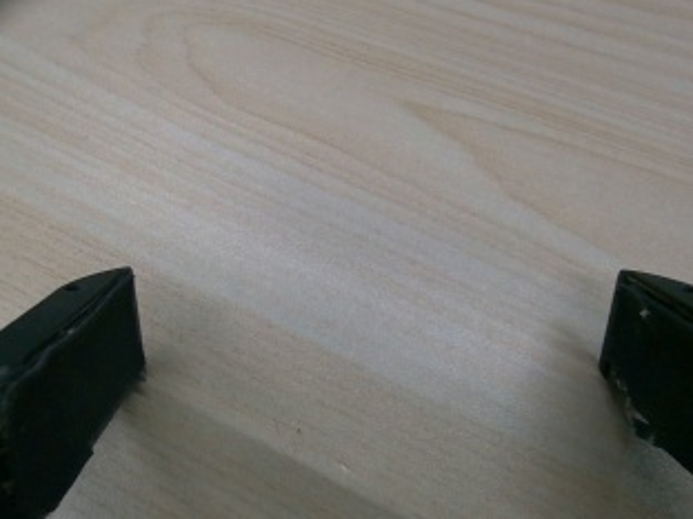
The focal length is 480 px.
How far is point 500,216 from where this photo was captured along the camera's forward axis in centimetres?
11.8

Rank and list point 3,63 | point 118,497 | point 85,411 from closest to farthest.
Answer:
point 85,411, point 118,497, point 3,63

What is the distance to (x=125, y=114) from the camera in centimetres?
12.9

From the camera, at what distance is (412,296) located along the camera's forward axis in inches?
4.24

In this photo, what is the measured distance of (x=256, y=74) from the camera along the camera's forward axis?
0.448 ft

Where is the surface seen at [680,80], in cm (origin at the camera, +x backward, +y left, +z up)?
(-14.0, -9.5, 5.1)

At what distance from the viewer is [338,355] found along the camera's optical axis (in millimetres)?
101

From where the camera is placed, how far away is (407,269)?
0.111 metres

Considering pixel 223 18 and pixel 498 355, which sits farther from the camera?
pixel 223 18

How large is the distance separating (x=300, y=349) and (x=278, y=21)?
0.340 feet

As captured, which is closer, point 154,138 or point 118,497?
point 118,497

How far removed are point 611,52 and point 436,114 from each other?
6.0 cm

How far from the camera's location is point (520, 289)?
10.9cm

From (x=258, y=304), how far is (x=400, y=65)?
82 millimetres

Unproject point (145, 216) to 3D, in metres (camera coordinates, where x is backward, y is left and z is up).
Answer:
(-0.115, 0.049, 0.011)

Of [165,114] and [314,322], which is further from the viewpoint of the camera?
[165,114]

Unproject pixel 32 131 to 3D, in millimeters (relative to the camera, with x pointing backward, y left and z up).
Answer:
(-125, 84, 34)

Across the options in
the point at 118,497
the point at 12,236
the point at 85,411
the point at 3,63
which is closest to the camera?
the point at 85,411

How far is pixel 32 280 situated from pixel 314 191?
0.225ft

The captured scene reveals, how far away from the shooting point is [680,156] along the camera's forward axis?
127 millimetres

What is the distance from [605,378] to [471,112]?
0.074m

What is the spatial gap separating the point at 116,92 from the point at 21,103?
2.6 centimetres

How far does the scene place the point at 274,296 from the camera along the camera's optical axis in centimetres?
10.7
